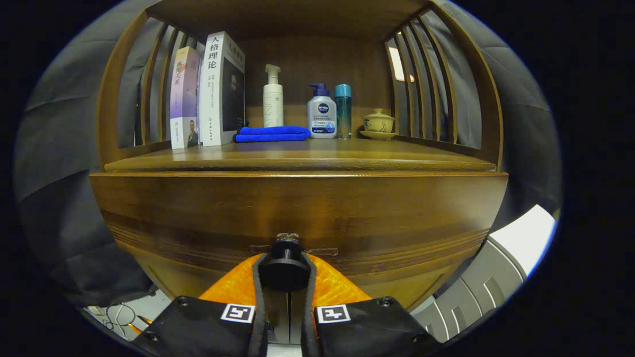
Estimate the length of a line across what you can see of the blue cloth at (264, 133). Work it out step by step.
Actual size ≈ 13.0 cm
Edge pixels: (237, 134), (309, 133)
Apparent size = √((309 - 237)² + (134 - 133)²) = 72 px
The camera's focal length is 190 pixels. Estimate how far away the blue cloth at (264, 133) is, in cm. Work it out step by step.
Distance = focal length · actual size / apparent size = 190 · 13.0 / 72 = 34.3 cm
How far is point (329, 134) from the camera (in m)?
0.370
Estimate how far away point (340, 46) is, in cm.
38.1
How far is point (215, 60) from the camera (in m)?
0.245
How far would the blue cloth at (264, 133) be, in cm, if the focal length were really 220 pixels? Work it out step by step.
Distance = focal length · actual size / apparent size = 220 · 13.0 / 72 = 39.7 cm
